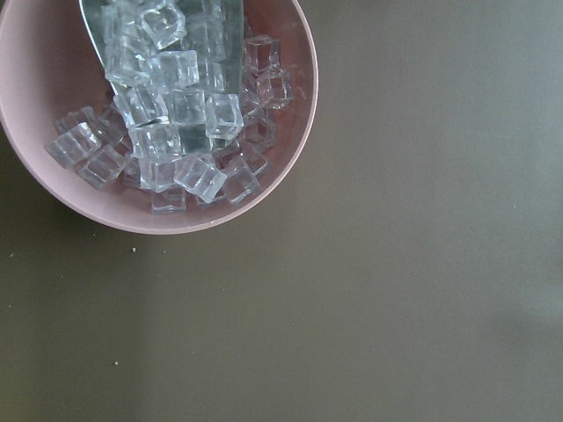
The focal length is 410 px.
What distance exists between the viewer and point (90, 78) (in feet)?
1.044

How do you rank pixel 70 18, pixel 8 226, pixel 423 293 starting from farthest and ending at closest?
pixel 423 293
pixel 8 226
pixel 70 18

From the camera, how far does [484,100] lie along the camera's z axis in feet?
1.259

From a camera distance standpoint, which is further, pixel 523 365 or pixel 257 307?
pixel 523 365

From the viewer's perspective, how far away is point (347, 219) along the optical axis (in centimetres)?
37.1

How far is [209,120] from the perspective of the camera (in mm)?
264

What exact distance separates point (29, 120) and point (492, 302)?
416 mm

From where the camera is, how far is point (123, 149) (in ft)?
0.977

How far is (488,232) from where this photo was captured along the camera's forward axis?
15.31 inches

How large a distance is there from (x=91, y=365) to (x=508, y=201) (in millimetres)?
408

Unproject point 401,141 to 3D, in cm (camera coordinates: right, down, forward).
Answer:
(11.0, -6.3, 37.5)

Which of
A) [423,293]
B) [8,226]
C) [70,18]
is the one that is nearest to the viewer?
[70,18]

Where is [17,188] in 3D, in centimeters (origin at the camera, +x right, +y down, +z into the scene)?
(-22.0, -1.7, 33.6)

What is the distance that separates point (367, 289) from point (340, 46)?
0.731 ft

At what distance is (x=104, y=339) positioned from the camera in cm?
34.9

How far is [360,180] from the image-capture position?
37.2 cm

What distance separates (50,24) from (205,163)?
0.145 meters

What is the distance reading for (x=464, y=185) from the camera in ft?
1.261

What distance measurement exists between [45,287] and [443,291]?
13.97 inches

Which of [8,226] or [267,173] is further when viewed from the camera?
[8,226]

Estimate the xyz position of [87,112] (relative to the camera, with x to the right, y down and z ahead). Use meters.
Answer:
(-0.146, -0.073, 0.304)

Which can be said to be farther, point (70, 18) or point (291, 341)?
point (291, 341)

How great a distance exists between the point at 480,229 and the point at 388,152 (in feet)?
0.385
